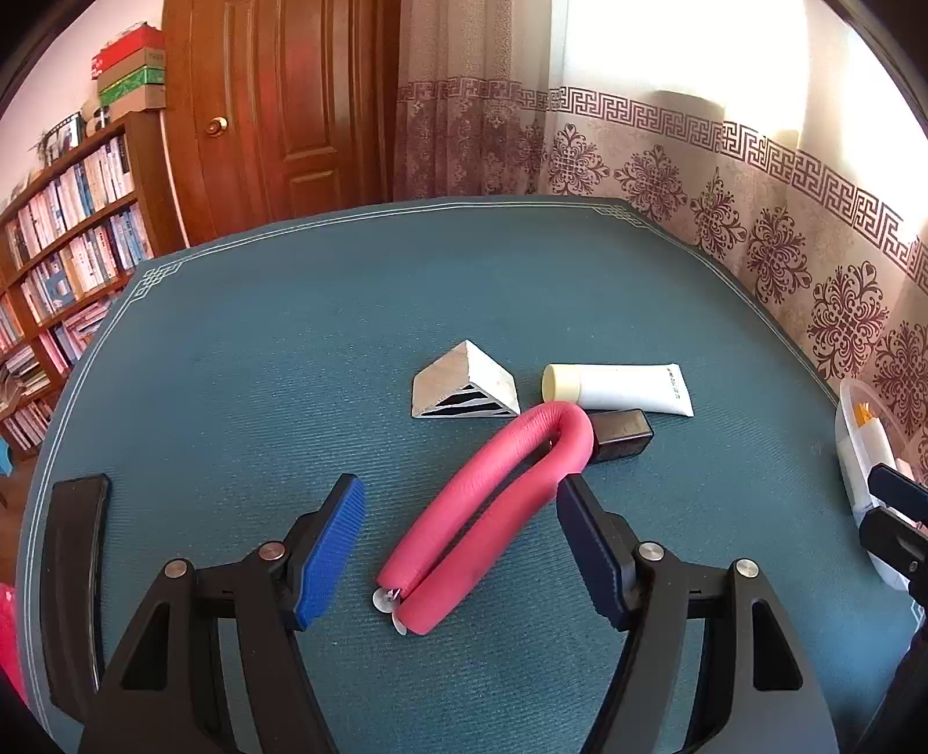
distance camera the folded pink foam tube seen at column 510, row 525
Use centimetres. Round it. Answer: 12 centimetres
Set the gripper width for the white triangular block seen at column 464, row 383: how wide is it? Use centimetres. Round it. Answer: 4 centimetres
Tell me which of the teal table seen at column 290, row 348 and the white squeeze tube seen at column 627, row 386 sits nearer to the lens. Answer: the white squeeze tube
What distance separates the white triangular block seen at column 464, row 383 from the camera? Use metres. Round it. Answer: 0.17 metres
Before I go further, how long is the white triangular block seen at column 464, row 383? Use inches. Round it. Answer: 2 inches
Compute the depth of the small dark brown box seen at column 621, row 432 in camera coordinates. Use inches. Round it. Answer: 6 inches
